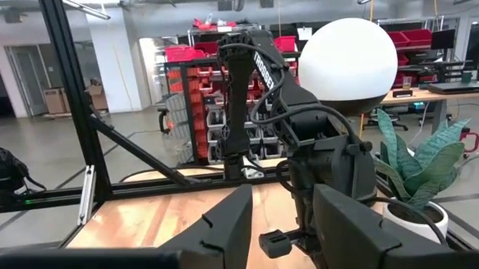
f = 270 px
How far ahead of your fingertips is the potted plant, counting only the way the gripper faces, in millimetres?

255

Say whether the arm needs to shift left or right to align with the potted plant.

right

